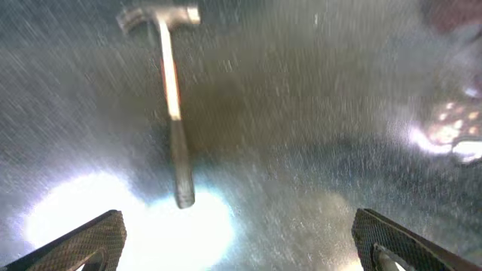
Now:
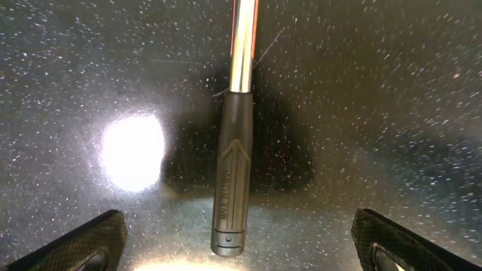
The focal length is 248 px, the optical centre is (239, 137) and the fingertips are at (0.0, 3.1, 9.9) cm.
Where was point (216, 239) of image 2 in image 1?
[177, 198]
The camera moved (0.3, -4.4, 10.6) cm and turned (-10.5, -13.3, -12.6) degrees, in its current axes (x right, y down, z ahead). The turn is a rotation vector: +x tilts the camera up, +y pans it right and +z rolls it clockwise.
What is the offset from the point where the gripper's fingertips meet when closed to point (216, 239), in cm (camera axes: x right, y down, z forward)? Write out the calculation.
Match in image 1: (177, 198)
Lens distortion: small
Without the rotation = (177, 198) rotated by (10.5, 13.3, 12.6) degrees = (230, 142)
Parallax in y = 142 − 239 = -97 px
Pixels from centre = 142 − 137 = 5 px
Depth = (focal length × move down − pixels from centre × move ahead) / parallax = (248 × (-4.4) − 5 × 10.6) / (-97) = (-1091.2 − 53) / (-97) = -1144.2 / (-97) = 11.8 cm
Right of the camera = (x − centre x) × depth / focal length = (216 − 239) × 11.8 / 248 = -1.1 cm
Down from the camera = (y − centre y) × depth / focal length = (239 − 137) × 11.8 / 248 = 4.9 cm
From the fingertips = (right, down, depth) − fingertips = (-1.1, 4.9, 11.8) − (0.0, 3.1, 9.9) = (-1.1, 1.8, 1.9) cm
Between the fingers? no
